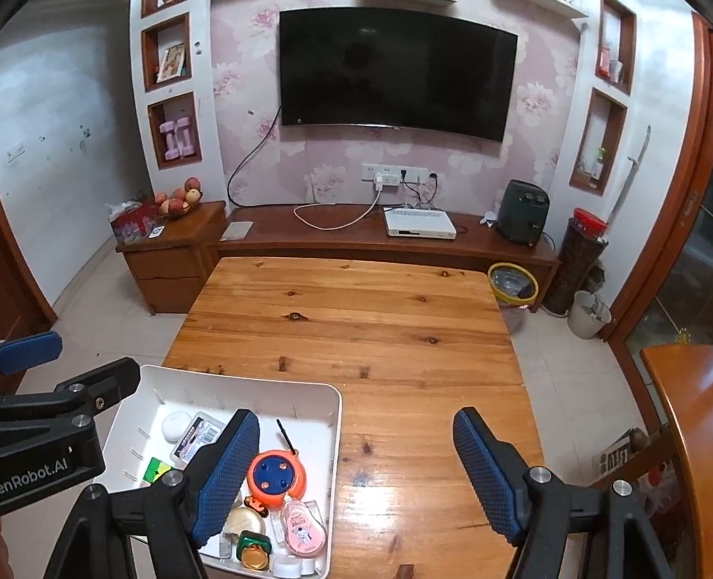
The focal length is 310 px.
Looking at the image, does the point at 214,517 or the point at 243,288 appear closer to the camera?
the point at 214,517

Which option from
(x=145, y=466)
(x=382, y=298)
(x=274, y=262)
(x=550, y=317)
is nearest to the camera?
(x=145, y=466)

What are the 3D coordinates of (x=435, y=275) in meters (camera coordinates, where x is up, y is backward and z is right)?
(0.035, -0.696, 0.179)

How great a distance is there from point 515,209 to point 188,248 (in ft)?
4.972

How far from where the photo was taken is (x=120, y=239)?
3.736ft

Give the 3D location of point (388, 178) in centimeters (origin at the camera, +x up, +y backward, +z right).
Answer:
(57.1, -152.4, 16.3)

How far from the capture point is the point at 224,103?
1.246 meters

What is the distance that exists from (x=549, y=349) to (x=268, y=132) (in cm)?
179.1

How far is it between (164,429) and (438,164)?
1569 mm

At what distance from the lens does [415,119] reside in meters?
1.283

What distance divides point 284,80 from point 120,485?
1506 mm

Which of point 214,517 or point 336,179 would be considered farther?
point 336,179

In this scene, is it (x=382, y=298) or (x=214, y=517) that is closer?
(x=214, y=517)

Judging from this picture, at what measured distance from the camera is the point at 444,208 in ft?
5.384

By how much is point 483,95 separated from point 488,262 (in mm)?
819

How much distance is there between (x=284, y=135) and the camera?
54.74 inches

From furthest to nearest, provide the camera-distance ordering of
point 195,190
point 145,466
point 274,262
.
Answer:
point 195,190
point 274,262
point 145,466

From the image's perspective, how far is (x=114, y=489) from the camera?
25.3 cm

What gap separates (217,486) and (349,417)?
37.4 cm

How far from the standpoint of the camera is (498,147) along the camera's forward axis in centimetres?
138.4

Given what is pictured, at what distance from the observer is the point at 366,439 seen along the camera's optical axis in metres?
0.396

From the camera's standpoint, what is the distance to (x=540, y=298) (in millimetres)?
1510

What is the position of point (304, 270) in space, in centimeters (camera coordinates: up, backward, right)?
(4.4, -69.0, -11.7)
